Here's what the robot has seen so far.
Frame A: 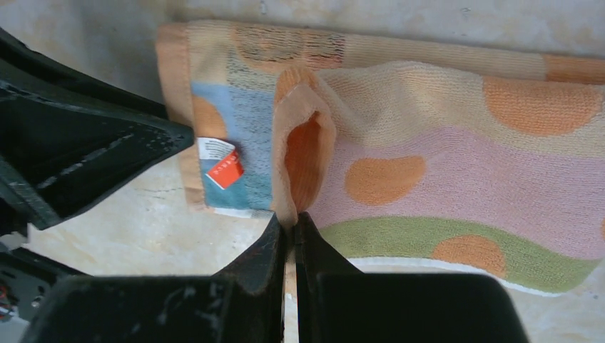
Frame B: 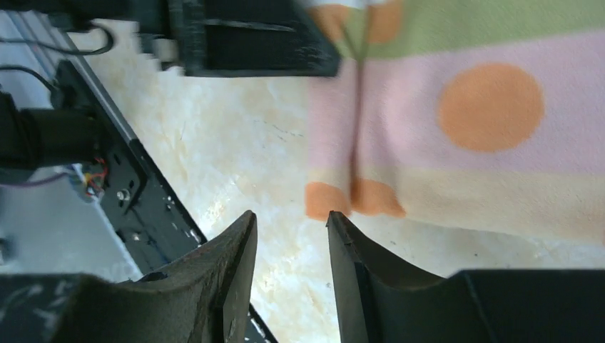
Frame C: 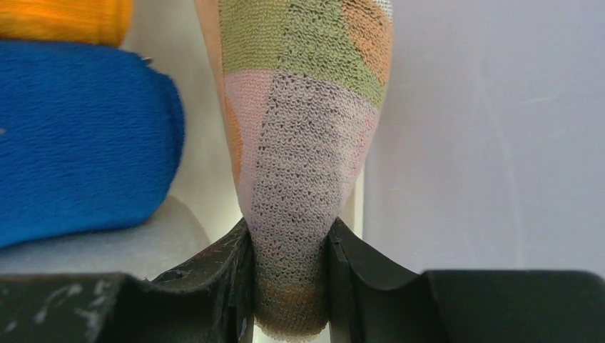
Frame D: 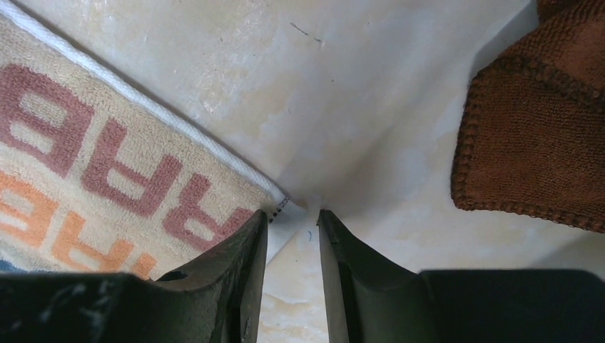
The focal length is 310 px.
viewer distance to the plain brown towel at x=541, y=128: 0.116 m.
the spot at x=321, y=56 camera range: 0.115 m.
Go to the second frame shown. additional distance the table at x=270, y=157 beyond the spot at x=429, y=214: 0.070 m.
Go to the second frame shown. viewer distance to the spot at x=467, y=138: 0.161 m.
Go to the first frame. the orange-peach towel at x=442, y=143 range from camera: 0.162 m.
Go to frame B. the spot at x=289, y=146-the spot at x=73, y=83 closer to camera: The spot at x=289, y=146.
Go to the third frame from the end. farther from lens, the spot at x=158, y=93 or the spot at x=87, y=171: The spot at x=87, y=171.
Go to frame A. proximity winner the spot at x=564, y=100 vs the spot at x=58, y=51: The spot at x=564, y=100.
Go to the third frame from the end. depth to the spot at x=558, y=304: 0.032 m.
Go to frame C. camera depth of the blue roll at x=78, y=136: 0.101 m.
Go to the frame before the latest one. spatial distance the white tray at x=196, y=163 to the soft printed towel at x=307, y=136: 0.077 m.
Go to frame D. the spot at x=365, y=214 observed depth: 0.149 m.
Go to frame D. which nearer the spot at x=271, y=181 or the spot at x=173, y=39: The spot at x=173, y=39.
